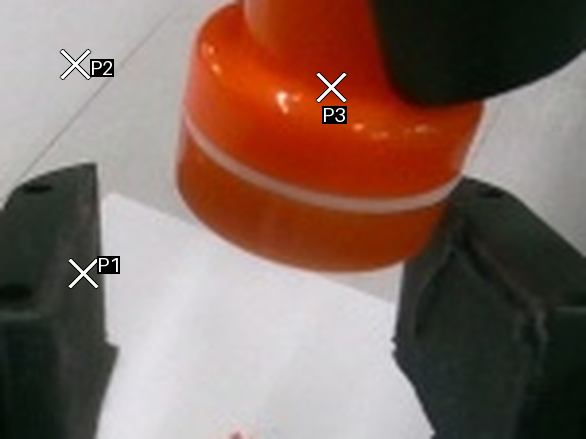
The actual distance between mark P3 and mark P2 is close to 0.163 m.
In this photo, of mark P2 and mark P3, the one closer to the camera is mark P3.
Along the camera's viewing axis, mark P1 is 0.090 m out.
